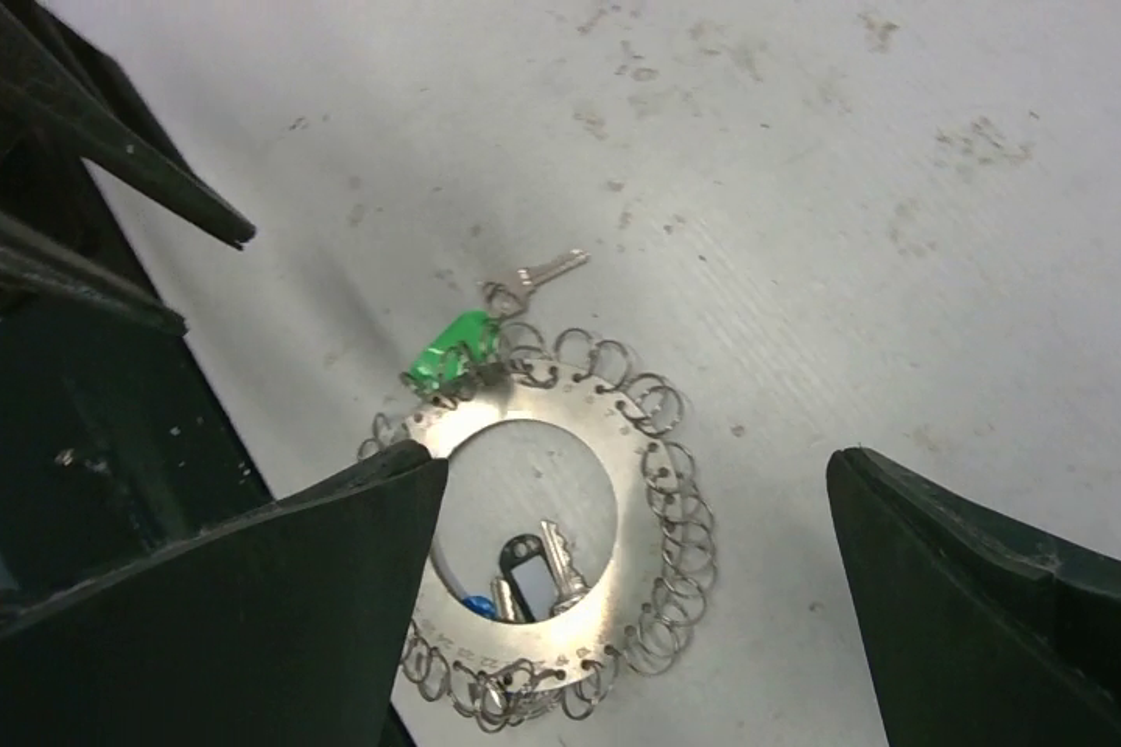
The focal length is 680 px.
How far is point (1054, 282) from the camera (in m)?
0.27
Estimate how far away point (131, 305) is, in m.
0.17
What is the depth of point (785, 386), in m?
0.28
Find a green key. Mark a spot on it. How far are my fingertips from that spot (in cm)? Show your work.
Where the fingertips would meet: pixel (632, 455), depth ≈ 14.9 cm
Green key: pixel (438, 366), depth ≈ 31.1 cm
Forward = object depth − fingertip depth = 31.1 − 14.9 = 16.2 cm
Right of the fingertips ≈ -9.2 cm
Down from the fingertips ≈ -2.1 cm
Total distance = √(forward² + right² + down²) = √(16.2² + (-9.2)² + (-2.1)²) = 18.7 cm
